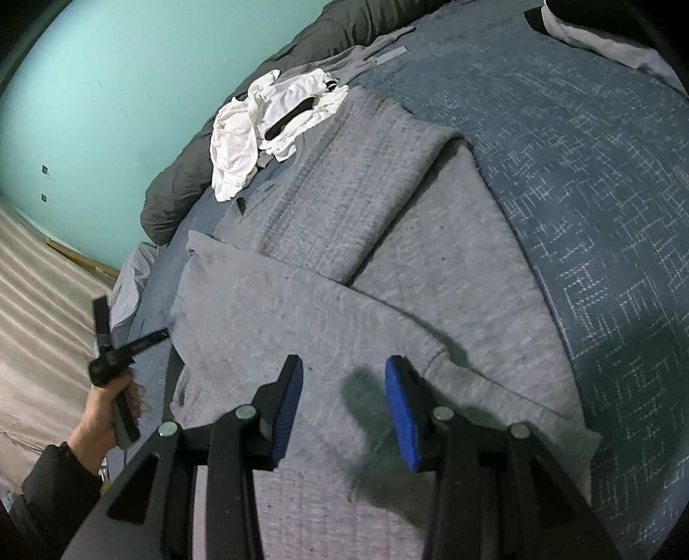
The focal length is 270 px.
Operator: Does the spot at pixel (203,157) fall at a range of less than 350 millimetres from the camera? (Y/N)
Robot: N.
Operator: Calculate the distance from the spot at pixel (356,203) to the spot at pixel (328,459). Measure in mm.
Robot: Approximately 175 millimetres.
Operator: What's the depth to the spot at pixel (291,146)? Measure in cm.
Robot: Approximately 41.6 centimetres.
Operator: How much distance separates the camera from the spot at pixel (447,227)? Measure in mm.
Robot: Approximately 143 millimetres.
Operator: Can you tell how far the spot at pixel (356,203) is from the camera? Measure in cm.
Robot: Approximately 19.5 centimetres.
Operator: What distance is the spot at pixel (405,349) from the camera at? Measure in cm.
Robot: Approximately 12.3 centimetres.
